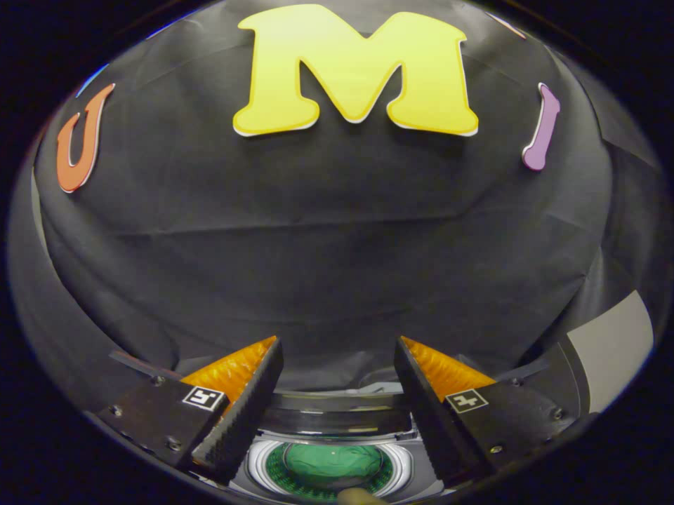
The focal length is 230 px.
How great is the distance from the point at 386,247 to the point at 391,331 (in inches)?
14.33

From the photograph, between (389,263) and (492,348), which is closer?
(389,263)

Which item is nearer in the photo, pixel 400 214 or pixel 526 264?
pixel 400 214

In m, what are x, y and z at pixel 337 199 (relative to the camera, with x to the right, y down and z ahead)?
(0.000, -0.097, 0.358)

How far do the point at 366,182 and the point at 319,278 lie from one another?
24.5cm

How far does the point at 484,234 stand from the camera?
1.494 ft

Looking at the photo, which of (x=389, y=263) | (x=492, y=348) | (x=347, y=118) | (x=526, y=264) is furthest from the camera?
(x=492, y=348)

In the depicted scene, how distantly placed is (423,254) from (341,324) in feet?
1.009

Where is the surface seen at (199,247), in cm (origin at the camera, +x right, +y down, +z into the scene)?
(-27.1, -1.5, 39.5)

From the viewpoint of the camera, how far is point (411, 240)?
0.433m

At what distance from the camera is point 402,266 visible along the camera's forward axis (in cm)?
48.0

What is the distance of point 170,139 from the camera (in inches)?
9.92

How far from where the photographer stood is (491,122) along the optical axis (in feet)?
0.892

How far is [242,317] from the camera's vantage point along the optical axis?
559mm

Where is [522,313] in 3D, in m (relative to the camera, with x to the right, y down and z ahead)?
(0.691, 0.254, 0.621)

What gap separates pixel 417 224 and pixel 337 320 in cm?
35.1

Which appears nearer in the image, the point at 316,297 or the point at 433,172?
the point at 433,172

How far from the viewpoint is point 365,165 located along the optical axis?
323 mm

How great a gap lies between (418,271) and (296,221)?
0.298 meters

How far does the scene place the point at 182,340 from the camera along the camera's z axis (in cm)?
67.2

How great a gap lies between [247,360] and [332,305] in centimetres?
43.9

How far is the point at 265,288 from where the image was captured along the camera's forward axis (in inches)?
19.03

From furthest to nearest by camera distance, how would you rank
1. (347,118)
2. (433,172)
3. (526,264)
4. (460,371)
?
1. (526,264)
2. (433,172)
3. (347,118)
4. (460,371)
